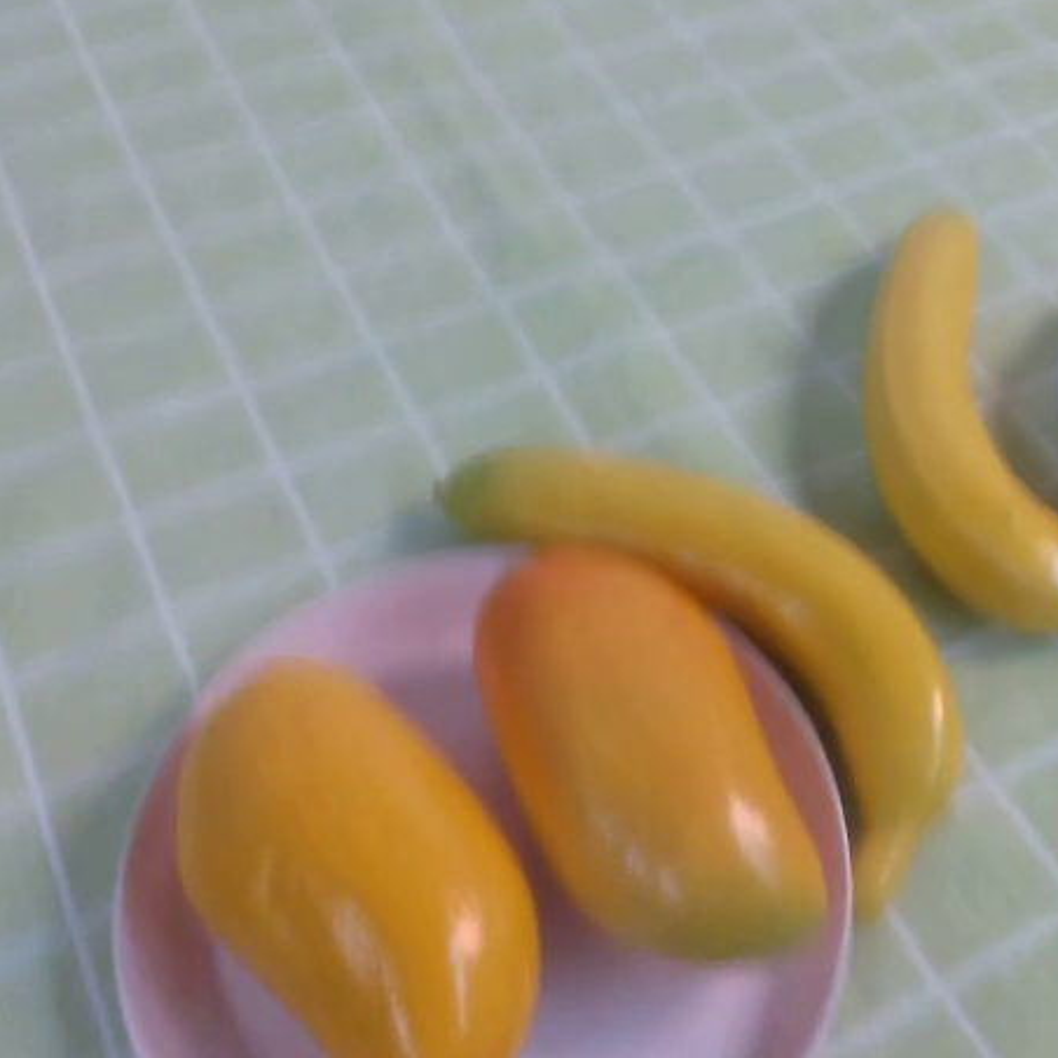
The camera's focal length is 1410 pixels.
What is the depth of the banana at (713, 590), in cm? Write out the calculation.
Physical size ~ 15.1 cm
Opposite edges: (570, 449), (938, 813)
Size in pixels = sqrt((938 - 570)**2 + (813 - 449)**2) = 518 px
Distance = focal length * physical size / size in pixels = 1410 * 15.1 / 518 = 41.1 cm
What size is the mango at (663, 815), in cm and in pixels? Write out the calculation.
Physical size ~ 11.6 cm
Opposite edges: (552, 547), (724, 960)
Size in pixels = sqrt((724 - 552)**2 + (960 - 547)**2) = 447 px
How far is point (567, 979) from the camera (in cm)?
36.0
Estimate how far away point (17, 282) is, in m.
0.511
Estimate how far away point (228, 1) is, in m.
0.618
